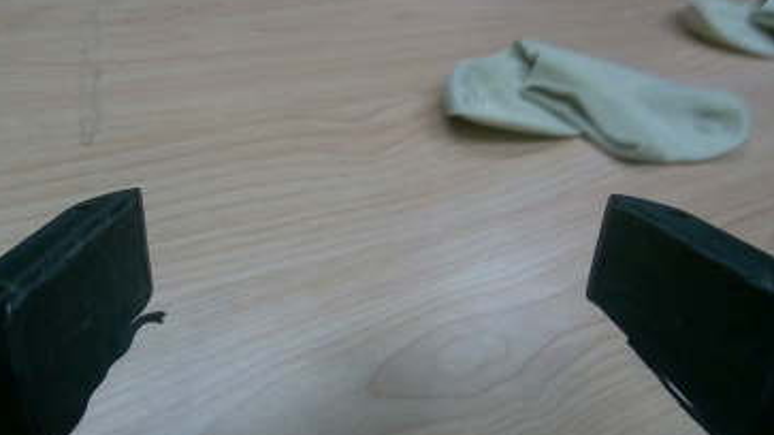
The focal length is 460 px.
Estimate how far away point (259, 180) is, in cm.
18.6
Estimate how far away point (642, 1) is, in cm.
34.9
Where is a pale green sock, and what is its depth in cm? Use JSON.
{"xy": [538, 90], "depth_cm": 22.6}
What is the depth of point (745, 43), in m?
0.287
